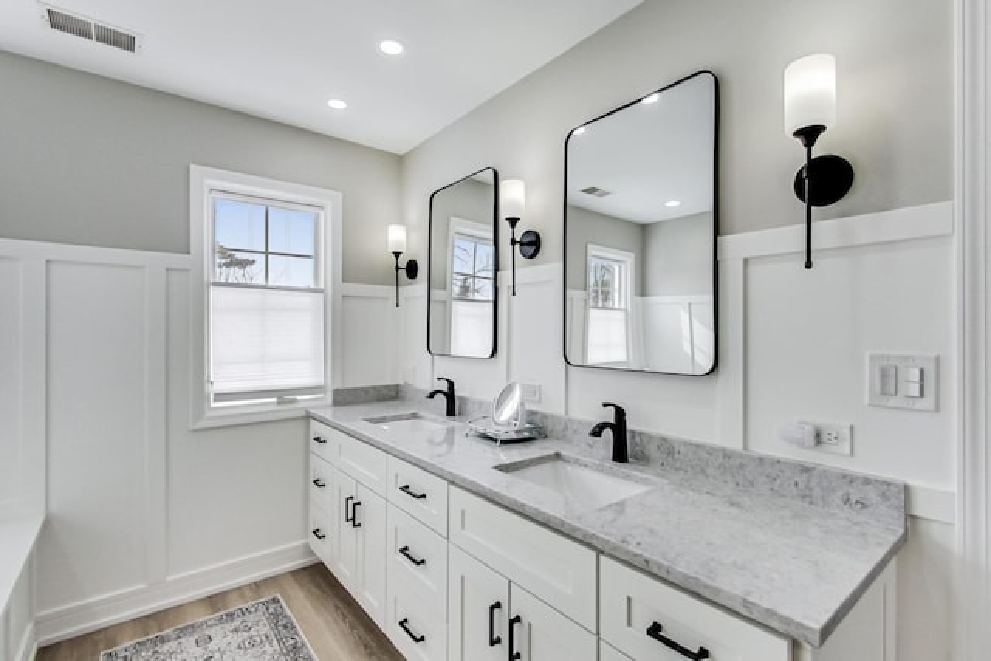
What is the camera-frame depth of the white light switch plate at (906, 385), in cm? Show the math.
Edge pixels: (866, 382), (938, 382)
Actual size across the view ~ 18.2 cm
Size in the image = 938 - 866 = 72 px
Focal length ~ 480 px
Distance from the camera = focal length * actual size / size in the image = 480 * 18.2 / 72 = 121.3 cm
